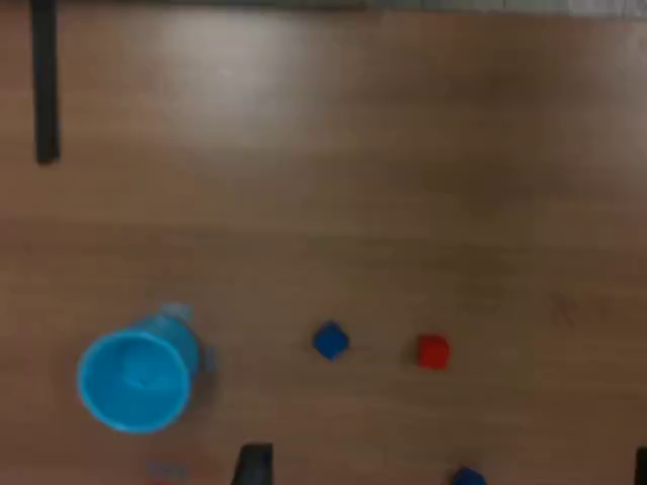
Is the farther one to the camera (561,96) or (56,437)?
(56,437)

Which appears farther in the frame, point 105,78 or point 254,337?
point 254,337

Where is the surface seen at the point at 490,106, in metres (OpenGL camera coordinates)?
(0.154, 0.126, -0.568)

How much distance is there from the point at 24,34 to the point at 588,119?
0.520 m

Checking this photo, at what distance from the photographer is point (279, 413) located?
0.635 m

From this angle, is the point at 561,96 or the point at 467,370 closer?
the point at 561,96

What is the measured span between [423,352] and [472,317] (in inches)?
2.43

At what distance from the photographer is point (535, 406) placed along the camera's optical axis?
624 millimetres

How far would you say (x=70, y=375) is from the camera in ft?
2.081

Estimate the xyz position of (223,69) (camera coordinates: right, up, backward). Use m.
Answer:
(-0.091, 0.161, -0.570)

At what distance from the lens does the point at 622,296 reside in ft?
1.964

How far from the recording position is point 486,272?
1.963 feet

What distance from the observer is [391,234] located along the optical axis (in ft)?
1.950

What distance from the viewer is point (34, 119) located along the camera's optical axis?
1.921 ft

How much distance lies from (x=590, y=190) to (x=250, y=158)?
0.320 metres

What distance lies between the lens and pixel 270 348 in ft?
2.038

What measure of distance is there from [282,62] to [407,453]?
16.05 inches

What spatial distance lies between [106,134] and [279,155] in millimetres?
163

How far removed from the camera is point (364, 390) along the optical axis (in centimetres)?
62.7

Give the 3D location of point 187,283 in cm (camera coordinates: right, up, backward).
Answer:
(-13.3, -3.9, -61.1)

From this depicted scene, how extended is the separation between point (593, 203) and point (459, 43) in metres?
0.194
